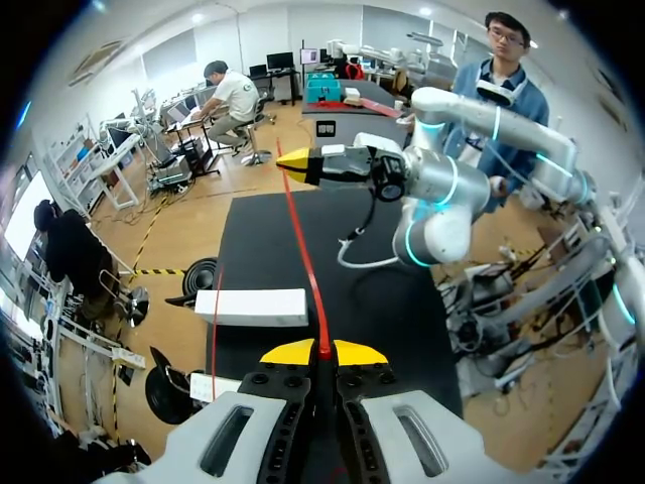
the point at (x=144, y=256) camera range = 1.54 m
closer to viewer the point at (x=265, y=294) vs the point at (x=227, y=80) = the point at (x=265, y=294)
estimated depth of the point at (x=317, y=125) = 1.51 m
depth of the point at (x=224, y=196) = 2.01 m
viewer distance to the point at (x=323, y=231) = 0.72 m
